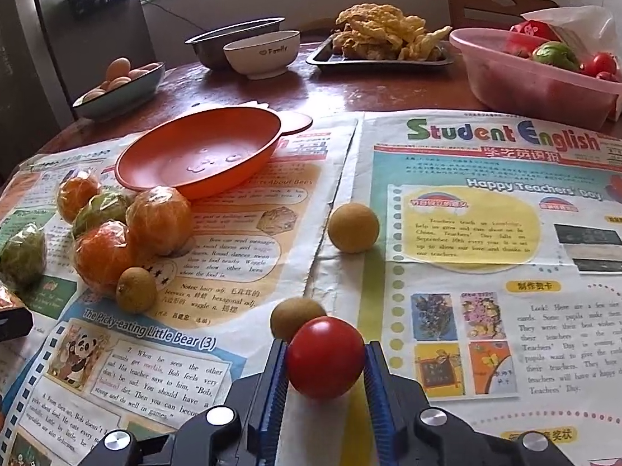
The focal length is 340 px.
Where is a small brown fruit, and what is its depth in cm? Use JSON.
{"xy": [352, 228], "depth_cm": 16.7}
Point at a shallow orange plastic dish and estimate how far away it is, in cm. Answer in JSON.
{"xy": [206, 152], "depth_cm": 27.9}
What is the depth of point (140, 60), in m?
0.993
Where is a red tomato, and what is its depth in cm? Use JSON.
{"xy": [324, 356], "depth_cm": 10.7}
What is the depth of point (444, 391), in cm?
12.4
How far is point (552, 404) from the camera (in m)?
0.111
